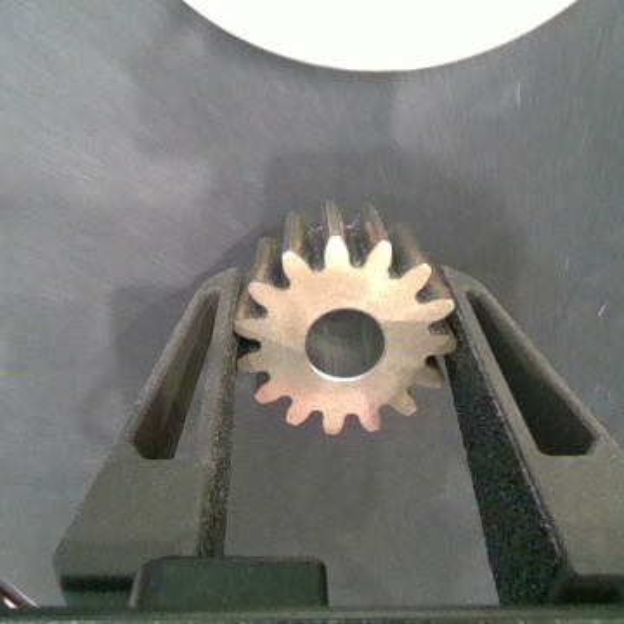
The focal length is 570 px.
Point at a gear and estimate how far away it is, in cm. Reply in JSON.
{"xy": [352, 271], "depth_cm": 10.4}
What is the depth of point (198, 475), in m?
0.072
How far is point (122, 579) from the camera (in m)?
0.062
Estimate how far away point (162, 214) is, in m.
0.143
